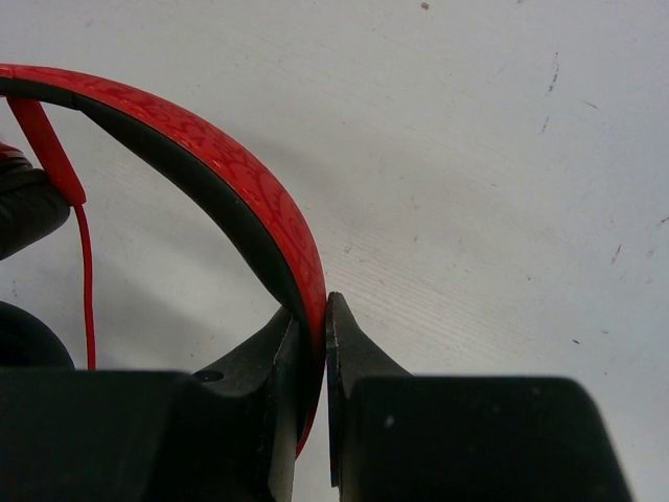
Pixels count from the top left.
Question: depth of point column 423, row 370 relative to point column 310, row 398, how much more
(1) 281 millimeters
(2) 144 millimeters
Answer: 2

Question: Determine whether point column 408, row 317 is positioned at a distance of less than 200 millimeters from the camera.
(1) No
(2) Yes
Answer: 1

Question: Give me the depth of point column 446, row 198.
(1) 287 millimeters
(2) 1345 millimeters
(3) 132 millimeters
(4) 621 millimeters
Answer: 1

